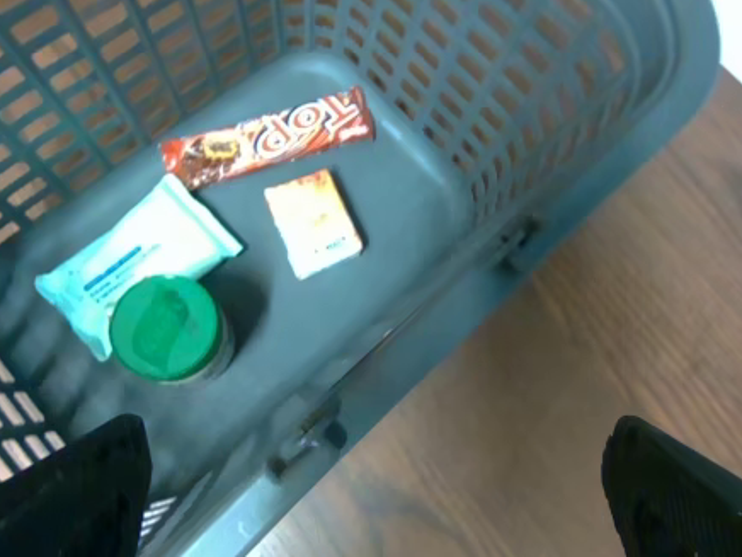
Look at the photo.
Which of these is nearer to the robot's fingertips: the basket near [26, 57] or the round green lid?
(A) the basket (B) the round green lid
B
